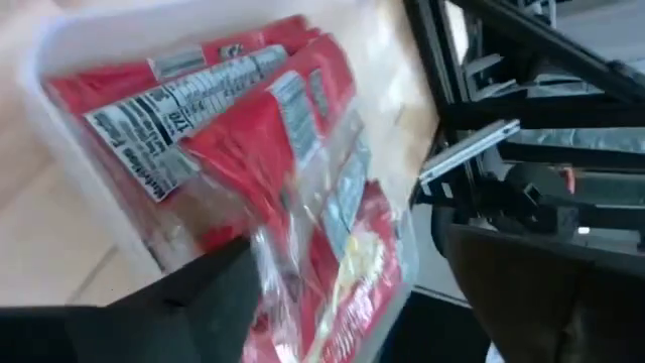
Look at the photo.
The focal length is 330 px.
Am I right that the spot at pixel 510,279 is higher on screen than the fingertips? No
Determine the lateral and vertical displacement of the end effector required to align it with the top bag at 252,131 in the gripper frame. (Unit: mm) 42 millimeters left, 29 millimeters up
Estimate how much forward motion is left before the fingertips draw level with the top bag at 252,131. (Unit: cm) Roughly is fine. About 4 centimeters
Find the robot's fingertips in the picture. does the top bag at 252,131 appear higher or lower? Higher
